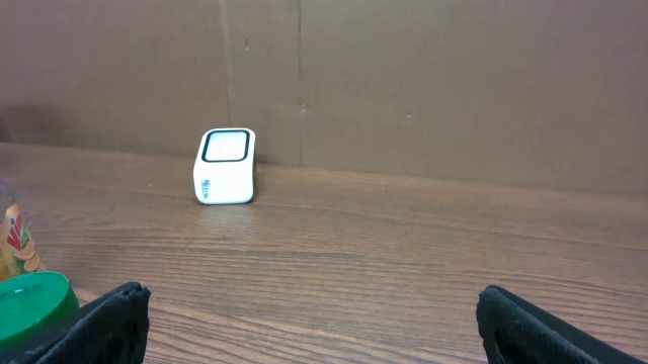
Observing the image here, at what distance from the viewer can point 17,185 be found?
1.886 ft

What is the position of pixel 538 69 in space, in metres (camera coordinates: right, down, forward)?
(0.337, -0.173, 0.504)

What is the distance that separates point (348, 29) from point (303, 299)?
42.7cm

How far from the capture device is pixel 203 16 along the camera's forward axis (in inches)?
22.87

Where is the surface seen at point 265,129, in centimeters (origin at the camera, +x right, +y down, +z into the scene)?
(-10.8, -9.9, 64.2)

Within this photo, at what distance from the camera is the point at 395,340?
295 millimetres

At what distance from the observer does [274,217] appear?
1.587 ft

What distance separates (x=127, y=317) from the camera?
3.32 inches

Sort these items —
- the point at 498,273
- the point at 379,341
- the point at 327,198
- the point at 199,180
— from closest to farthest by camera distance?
the point at 379,341, the point at 498,273, the point at 199,180, the point at 327,198

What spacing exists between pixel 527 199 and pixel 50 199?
78.1 cm

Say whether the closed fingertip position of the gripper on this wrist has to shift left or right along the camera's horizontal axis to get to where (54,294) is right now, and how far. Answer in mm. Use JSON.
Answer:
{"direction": "left", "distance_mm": 180}

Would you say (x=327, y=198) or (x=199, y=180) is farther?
(x=327, y=198)

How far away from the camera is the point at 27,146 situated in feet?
2.51

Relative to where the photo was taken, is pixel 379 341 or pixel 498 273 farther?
pixel 498 273

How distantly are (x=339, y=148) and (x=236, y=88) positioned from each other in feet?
0.74

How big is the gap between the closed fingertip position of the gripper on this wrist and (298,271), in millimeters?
293

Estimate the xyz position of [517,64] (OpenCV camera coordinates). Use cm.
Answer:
(30.6, -18.2, 50.7)

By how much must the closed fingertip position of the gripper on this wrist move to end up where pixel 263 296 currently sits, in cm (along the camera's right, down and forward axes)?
(-5.9, 8.6, 24.7)

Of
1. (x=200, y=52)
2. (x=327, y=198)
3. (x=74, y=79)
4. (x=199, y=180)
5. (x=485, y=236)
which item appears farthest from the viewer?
(x=74, y=79)

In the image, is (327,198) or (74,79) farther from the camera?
(74,79)

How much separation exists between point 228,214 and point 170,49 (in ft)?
1.18

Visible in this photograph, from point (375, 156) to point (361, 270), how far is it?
28.6 centimetres

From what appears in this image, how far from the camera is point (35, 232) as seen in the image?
1.461 feet

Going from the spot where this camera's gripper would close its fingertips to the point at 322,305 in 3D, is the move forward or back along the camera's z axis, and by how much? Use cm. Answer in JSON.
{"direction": "forward", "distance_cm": 23.7}

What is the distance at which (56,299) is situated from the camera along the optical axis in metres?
0.22

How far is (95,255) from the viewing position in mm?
401

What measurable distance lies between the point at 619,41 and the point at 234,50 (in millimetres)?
600
